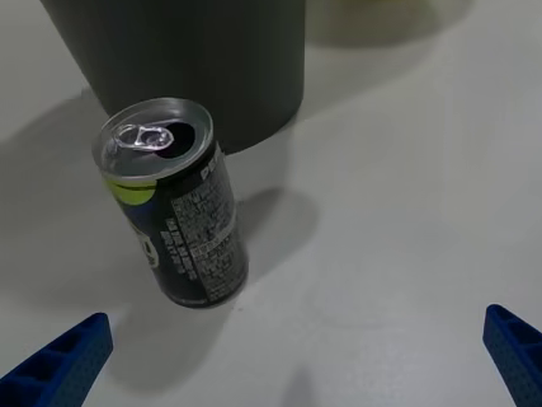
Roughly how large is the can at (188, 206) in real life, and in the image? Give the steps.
Real size ~ 11.1 cm
Opposite edges: (135, 105), (233, 293)
Apparent size = sqrt((233 - 135)**2 + (293 - 105)**2) = 212 px
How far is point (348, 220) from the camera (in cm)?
30.6
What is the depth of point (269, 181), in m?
0.335
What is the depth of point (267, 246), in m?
0.298
